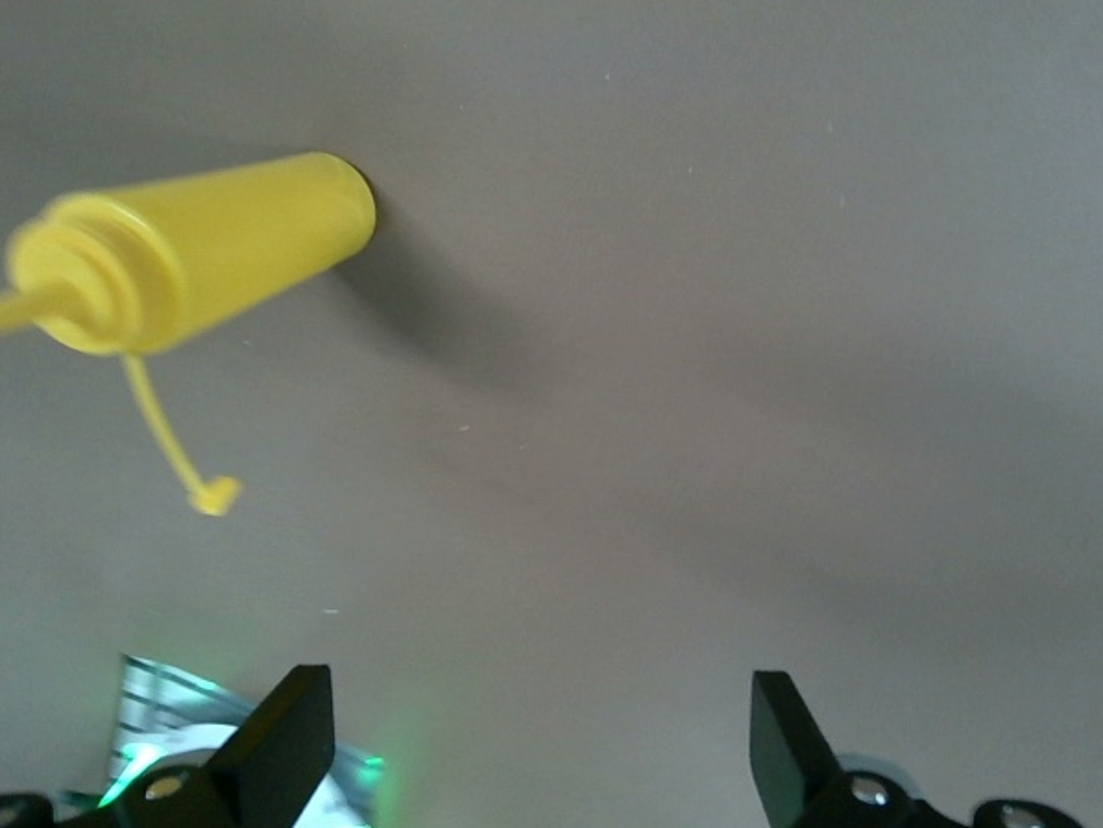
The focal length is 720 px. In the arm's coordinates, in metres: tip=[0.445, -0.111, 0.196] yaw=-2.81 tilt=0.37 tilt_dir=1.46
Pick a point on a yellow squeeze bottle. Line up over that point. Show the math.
Yellow squeeze bottle: pixel (130, 270)
Where the gripper would land: (635, 371)
Error right in the picture ≈ -0.129 m
Error up in the picture ≈ 0.079 m
Picture right, in the arm's axes = (cos(yaw), sin(yaw)) = (cos(-2.81), sin(-2.81)) = (-0.946, -0.326)
Picture up, in the arm's axes = (-sin(yaw), cos(yaw)) = (0.326, -0.946)
Move = error right * picture right + error up * picture up = -0.129 * (-0.946, -0.326) + 0.079 * (0.326, -0.946) = (0.148, -0.033) m
Target = tip + move = (0.445, -0.111) + (0.148, -0.033) = (0.593, -0.144) m
Distance to move = sqrt(0.148^2 + (-0.033)^2) = 0.152 m
Lined up before moving (within 0.02 m)? 0.152 >= 0.02, so no
